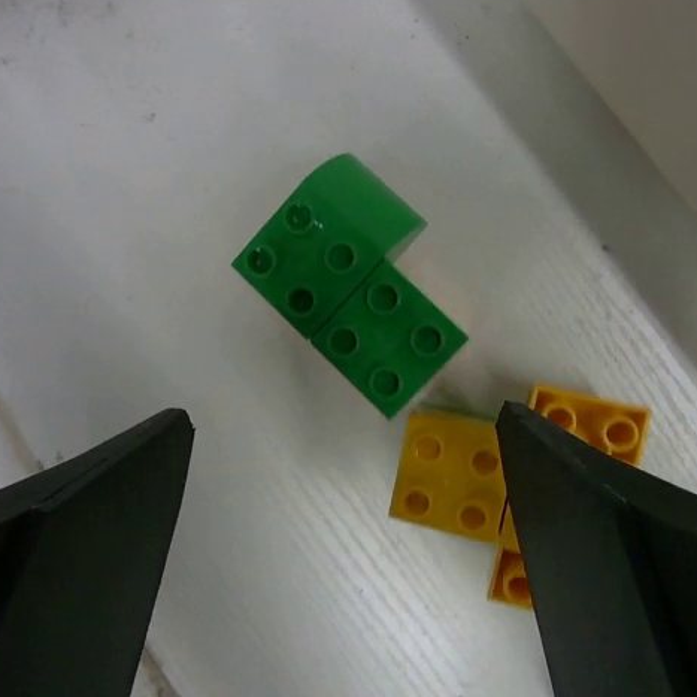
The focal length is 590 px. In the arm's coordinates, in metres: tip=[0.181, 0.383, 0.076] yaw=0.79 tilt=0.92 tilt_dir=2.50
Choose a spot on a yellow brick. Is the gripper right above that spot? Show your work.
Yellow brick: at (448, 487)
Going straight down, the gripper lands at: (376, 404)
Gap right in the image: about 0.025 m
Gap up in the image: about -0.021 m
Image right, in the arm's axes = (cos(yaw), sin(yaw)) = (cos(0.79), sin(0.79)) = (0.704, 0.710)
Image up, in the arm's axes = (-sin(yaw), cos(yaw)) = (-0.710, 0.704)
Move = gap right * image right + gap up * image up = 0.025 * (0.704, 0.710) + (-0.021) * (-0.710, 0.704) = (0.033, 0.003) m
Target = tip + move = (0.181, 0.383) + (0.033, 0.003) = (0.214, 0.386) m
Length of the move = sqrt(0.033^2 + 0.003^2) = 0.033 m
Lined up (within 0.02 m)? 0.033 >= 0.02, so no
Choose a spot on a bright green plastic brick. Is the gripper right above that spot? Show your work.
Bright green plastic brick: at (388, 339)
Going straight down, the gripper lands at: (376, 404)
Gap right in the image: about 0.010 m
Gap up in the image: about 0.021 m
Image right, in the arm's axes = (cos(yaw), sin(yaw)) = (cos(0.79), sin(0.79)) = (0.704, 0.710)
Image up, in the arm's axes = (-sin(yaw), cos(yaw)) = (-0.710, 0.704)
Move = gap right * image right + gap up * image up = 0.010 * (0.704, 0.710) + 0.021 * (-0.710, 0.704) = (-0.008, 0.022) m
Target = tip + move = (0.181, 0.383) + (-0.008, 0.022) = (0.173, 0.405) m
Length of the move = sqrt((-0.008)^2 + 0.022^2) = 0.023 m
Lined up (within 0.02 m)? 0.023 >= 0.02, so no
